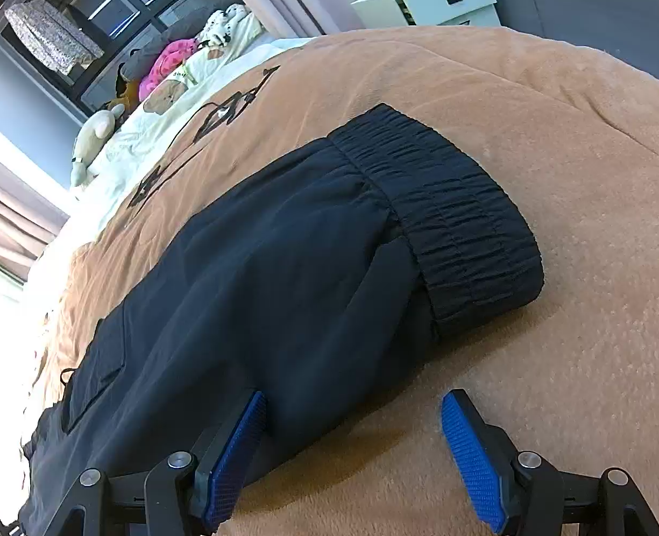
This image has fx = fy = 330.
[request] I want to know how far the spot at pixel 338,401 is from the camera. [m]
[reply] 0.109 m
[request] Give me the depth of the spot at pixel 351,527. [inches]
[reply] 4.1 in
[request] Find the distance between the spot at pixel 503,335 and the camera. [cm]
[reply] 11.9 cm
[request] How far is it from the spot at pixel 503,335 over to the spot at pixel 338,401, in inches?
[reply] 2.7 in
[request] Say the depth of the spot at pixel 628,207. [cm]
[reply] 11.5 cm
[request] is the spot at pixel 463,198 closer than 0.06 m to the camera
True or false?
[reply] false
